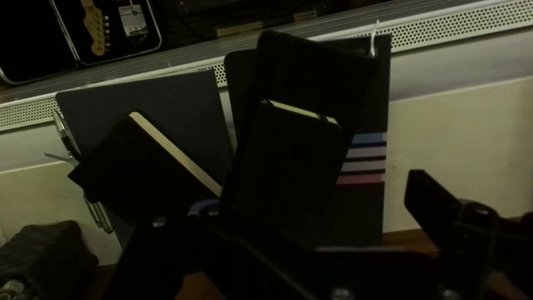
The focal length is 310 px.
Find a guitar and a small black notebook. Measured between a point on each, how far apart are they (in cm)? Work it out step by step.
Guitar: at (95, 20), depth: about 116.3 cm
Small black notebook: at (295, 151), depth: about 24.0 cm
Difference in the image plane: about 84.2 cm
Depth difference = 116.3 - 24.0 = 92.3 cm
Distance = sqrt(difference in the image plane^2 + depth difference^2) = sqrt(84.2^2 + 92.3^2) = 124.9 cm
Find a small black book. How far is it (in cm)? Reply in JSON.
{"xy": [138, 174], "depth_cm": 27.6}
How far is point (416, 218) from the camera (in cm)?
15.2
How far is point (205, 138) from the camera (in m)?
0.28
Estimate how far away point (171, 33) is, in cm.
119.9
